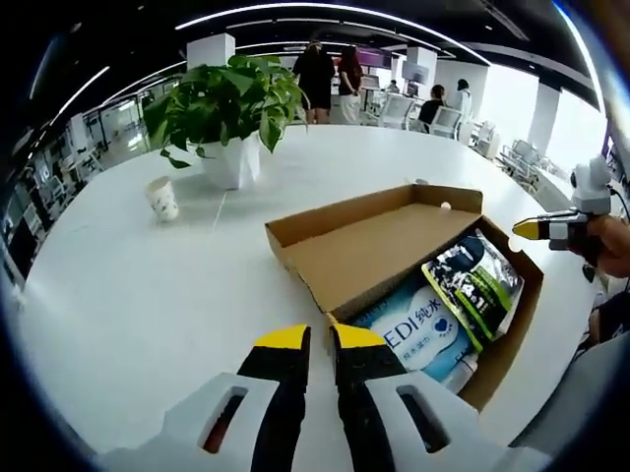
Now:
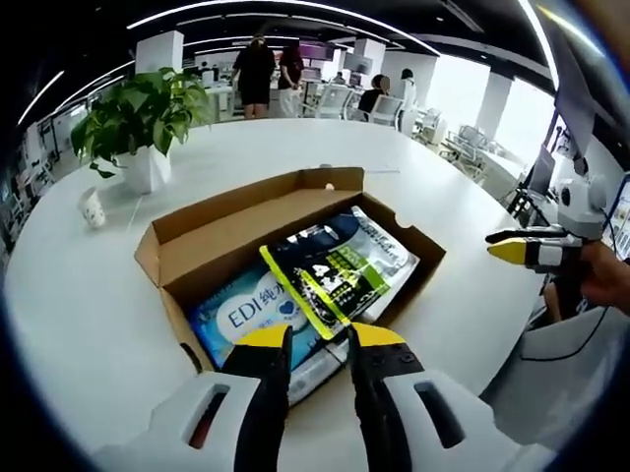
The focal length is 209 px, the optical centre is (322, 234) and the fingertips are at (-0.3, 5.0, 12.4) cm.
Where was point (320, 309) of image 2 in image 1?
[472, 325]
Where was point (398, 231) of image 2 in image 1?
[509, 254]
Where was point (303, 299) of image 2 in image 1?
[461, 316]
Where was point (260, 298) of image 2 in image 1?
[416, 317]
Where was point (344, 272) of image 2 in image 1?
[484, 291]
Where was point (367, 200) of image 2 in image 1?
[486, 223]
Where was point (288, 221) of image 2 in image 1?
[439, 241]
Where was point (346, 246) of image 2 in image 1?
[479, 267]
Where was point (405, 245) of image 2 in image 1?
[514, 267]
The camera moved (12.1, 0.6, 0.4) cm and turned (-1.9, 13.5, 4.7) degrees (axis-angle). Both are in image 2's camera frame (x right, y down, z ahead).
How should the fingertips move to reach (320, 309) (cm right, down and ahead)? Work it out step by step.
In image 1: (472, 325)
Lens distortion: too large to triangulate
Depth by eye ≈ 18.6 cm
Right of the camera ≈ -0.2 cm
Down from the camera ≈ 7.0 cm
From the fingertips = (right, down, depth) - fingertips = (-0.2, 7.0, 18.6) - (-0.3, 5.0, 12.4) = (0.1, 2.0, 6.2) cm
Between the fingers? no
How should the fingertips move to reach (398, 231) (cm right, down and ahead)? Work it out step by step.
In image 1: (509, 254)
Lens distortion: too large to triangulate
Depth by eye ≈ 27.7 cm
Right of the camera ≈ 10.5 cm
Down from the camera ≈ -0.4 cm
From the fingertips = (right, down, depth) - fingertips = (10.5, -0.4, 27.7) - (-0.3, 5.0, 12.4) = (10.8, -5.4, 15.3) cm
Between the fingers? no
